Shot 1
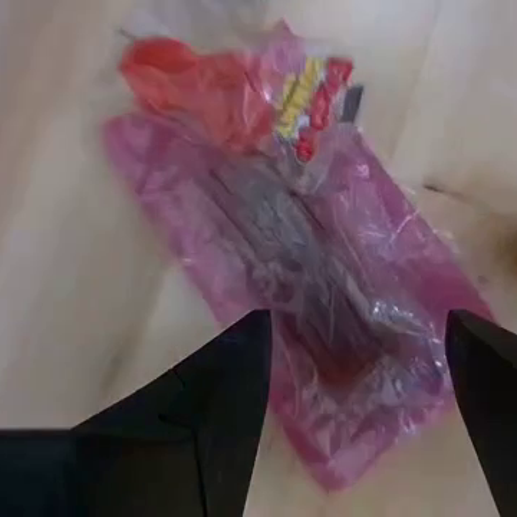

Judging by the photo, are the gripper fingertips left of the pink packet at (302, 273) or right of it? right
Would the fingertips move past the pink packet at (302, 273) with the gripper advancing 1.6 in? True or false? true
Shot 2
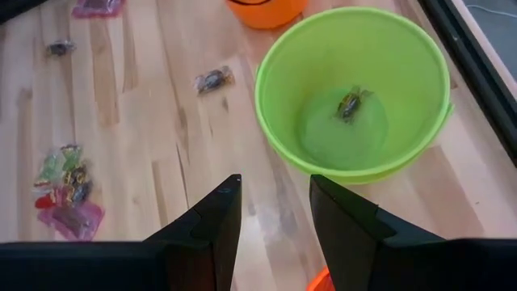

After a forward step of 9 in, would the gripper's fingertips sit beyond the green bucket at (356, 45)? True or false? true
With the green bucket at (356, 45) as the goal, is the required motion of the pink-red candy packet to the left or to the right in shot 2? right
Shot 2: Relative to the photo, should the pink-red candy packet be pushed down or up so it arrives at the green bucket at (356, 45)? up
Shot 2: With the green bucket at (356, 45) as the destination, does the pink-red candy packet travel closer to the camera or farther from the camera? closer
